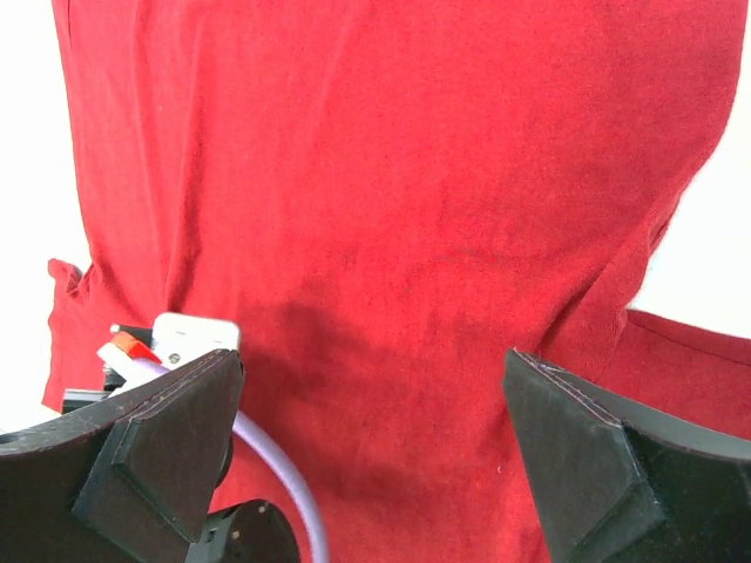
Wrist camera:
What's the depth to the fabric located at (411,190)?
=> Its depth is about 24.3 cm.
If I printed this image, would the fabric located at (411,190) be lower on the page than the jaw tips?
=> No.
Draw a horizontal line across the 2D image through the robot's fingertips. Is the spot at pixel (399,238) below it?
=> No.
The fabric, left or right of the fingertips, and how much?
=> 2.3 cm right, more or less.
